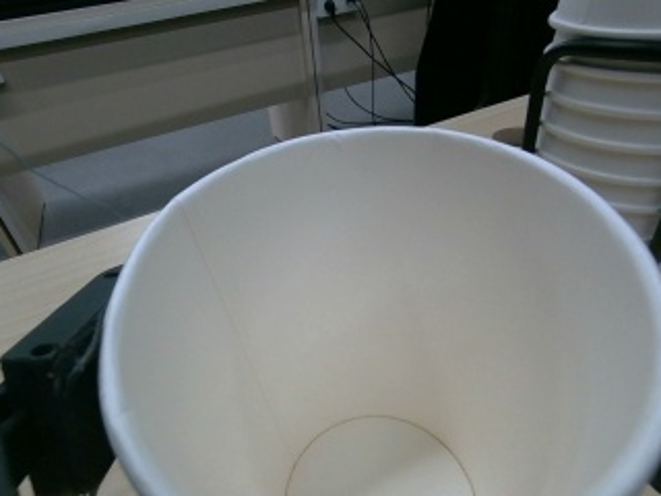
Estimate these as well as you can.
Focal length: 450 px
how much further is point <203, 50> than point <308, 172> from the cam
138.1 cm

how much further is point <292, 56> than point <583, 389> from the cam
151.8 cm

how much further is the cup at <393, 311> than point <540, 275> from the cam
2.8 cm

